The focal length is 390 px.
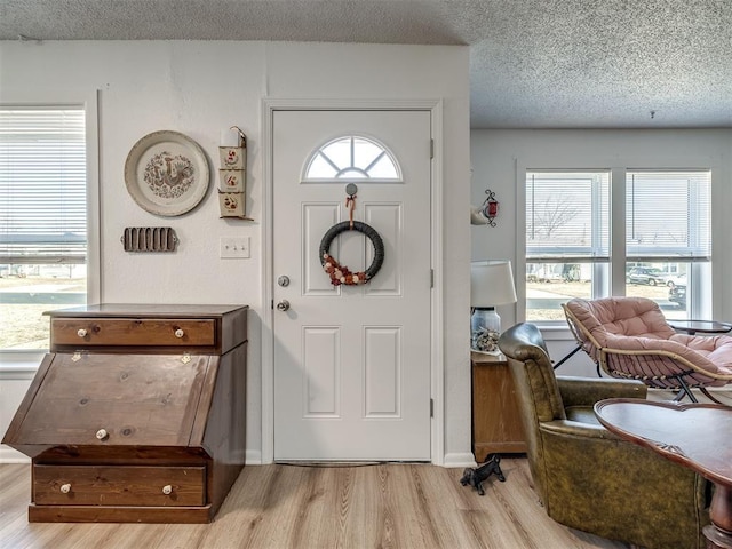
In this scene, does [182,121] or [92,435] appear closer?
[92,435]

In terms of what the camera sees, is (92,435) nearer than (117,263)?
Yes

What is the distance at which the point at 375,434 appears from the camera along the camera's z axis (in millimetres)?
2303

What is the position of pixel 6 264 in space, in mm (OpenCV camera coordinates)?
(-2213, -60, 2389)

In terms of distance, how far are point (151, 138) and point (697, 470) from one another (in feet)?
9.06

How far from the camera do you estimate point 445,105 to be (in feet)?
7.50

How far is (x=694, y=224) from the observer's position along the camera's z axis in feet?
12.0

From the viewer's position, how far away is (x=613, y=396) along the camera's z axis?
6.72 ft

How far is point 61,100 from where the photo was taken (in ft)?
7.50

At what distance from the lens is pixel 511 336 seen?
6.17 ft

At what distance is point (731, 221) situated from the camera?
3.64m

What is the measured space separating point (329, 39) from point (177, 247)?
150 cm

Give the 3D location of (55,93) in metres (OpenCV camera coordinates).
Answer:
(-1.83, -1.07, 2.29)

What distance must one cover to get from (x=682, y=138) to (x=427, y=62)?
2.95 metres

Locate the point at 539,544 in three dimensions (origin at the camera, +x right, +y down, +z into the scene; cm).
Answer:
(73, 114, 164)

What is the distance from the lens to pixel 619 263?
11.9 ft

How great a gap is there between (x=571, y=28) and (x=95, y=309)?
293 cm

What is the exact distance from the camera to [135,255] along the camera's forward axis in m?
2.29

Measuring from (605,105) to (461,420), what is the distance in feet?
8.96

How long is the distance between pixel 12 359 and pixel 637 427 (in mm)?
3193

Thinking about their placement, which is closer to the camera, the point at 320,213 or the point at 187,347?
the point at 187,347
